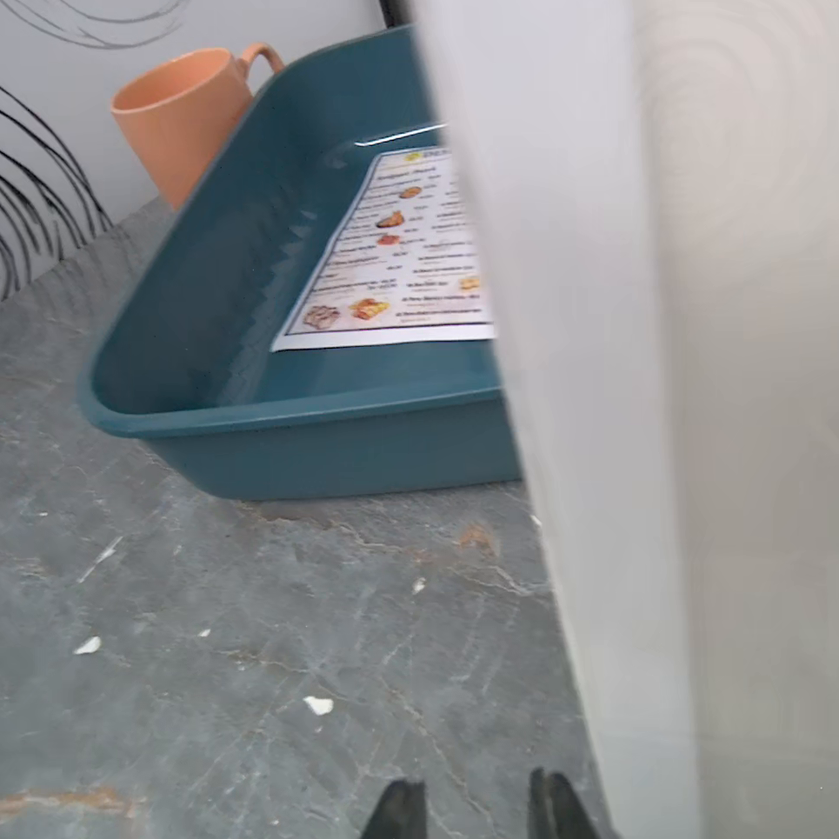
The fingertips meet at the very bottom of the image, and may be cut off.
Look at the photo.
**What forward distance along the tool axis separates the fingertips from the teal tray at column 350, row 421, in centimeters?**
12.6 cm.

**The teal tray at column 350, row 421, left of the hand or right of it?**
Left.

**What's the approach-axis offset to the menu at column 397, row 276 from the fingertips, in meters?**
0.301 m.

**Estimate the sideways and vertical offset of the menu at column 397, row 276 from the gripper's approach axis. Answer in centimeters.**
5.0 cm to the left, 2.9 cm up.

